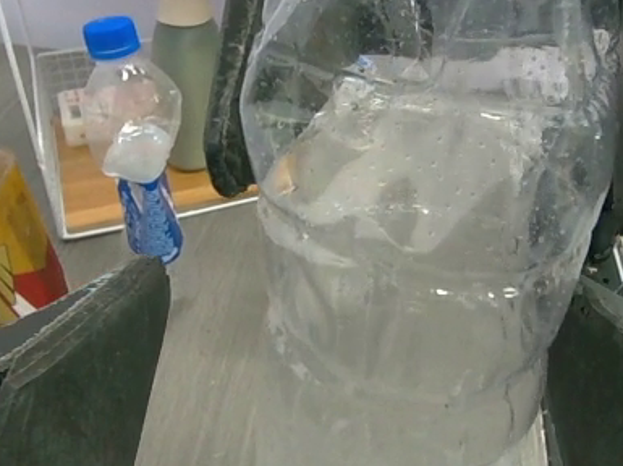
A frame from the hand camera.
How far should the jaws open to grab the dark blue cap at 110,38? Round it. ~3 cm.
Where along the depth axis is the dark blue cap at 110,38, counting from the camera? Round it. ~37 cm.
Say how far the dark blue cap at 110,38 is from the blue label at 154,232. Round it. ~14 cm.
